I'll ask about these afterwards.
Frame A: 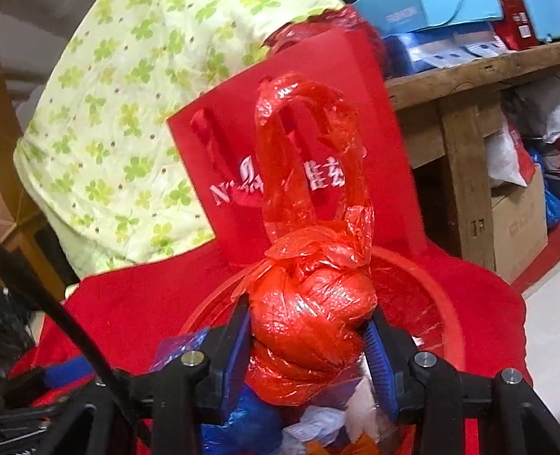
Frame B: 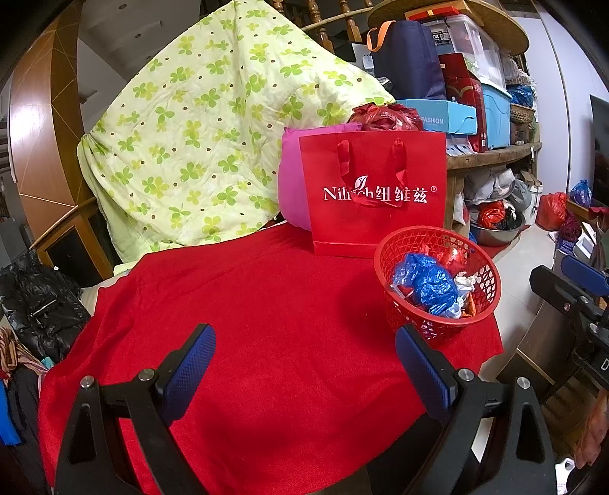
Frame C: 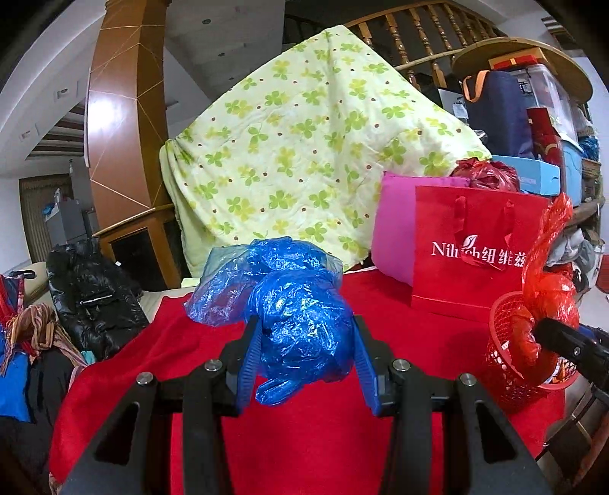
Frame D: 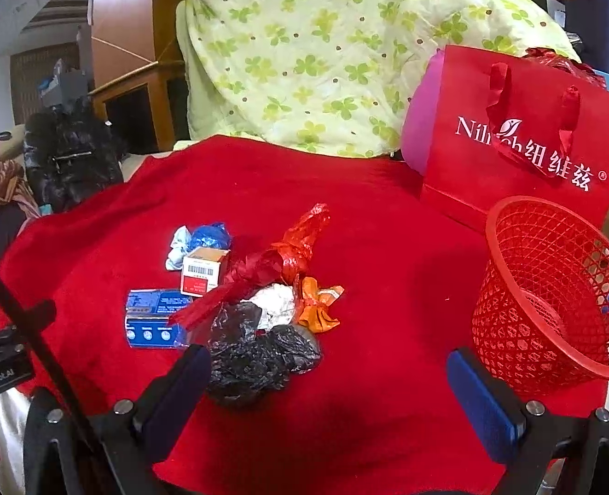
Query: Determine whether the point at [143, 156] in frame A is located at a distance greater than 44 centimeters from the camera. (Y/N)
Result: Y
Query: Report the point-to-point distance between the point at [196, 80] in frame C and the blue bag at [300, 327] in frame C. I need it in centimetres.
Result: 393.0 centimeters
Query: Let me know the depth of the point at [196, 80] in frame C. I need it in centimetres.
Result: 243.7 centimeters
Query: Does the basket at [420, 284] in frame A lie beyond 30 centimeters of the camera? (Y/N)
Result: N
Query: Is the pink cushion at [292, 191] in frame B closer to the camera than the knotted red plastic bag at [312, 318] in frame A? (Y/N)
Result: N
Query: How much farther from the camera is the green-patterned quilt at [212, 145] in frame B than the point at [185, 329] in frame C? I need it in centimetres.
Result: 32.3 centimeters
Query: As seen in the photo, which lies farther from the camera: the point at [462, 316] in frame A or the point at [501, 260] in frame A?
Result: the point at [501, 260] in frame A
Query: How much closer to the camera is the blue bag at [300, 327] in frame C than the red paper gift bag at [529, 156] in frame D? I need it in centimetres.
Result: 20.6 centimeters
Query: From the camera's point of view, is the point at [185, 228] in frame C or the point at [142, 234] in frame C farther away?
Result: the point at [185, 228] in frame C
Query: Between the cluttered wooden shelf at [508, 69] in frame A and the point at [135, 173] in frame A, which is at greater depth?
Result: the point at [135, 173] in frame A
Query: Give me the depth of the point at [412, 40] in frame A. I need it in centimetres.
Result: 40.4 centimeters
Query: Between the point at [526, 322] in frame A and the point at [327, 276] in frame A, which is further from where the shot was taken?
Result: the point at [526, 322] in frame A
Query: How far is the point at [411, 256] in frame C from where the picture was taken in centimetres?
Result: 64.6 centimeters
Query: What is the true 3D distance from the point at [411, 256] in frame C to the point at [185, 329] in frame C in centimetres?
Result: 73.0 centimeters
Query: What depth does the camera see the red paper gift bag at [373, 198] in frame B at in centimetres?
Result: 52.4 centimeters
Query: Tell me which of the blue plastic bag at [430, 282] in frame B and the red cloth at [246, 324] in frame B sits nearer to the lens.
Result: the blue plastic bag
